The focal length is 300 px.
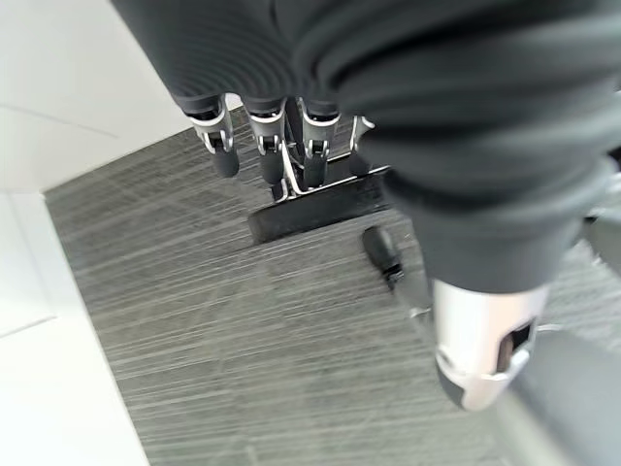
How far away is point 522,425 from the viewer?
0.834 feet

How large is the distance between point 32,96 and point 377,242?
67.5 centimetres

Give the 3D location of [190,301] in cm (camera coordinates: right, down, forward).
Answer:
(-36.0, 14.5, 85.3)

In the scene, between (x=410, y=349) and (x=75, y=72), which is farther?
(x=410, y=349)

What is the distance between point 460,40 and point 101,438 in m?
1.151

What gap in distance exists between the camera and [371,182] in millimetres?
199

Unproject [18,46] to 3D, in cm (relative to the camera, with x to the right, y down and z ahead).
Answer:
(-37.3, -25.5, 36.3)

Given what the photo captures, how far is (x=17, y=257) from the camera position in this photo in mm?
762

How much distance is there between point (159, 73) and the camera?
0.264ft

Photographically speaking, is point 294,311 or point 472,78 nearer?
point 472,78

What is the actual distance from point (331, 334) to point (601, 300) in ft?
1.960

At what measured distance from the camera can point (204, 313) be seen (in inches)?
33.41

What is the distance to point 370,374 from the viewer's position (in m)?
0.768

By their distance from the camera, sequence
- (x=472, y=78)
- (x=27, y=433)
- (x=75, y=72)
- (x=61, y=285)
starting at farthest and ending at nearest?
(x=61, y=285)
(x=27, y=433)
(x=75, y=72)
(x=472, y=78)

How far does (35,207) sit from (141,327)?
438mm

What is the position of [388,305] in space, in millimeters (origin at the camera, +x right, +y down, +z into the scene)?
(173, 134, 730)

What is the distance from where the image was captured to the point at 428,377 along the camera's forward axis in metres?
0.737

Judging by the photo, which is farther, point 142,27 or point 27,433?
point 27,433

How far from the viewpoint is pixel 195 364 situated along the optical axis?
34.81 inches

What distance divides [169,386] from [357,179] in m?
0.983

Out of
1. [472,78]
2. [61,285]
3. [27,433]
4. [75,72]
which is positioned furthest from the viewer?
[61,285]

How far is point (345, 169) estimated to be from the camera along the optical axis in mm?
219

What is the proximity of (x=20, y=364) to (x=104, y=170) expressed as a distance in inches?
21.01
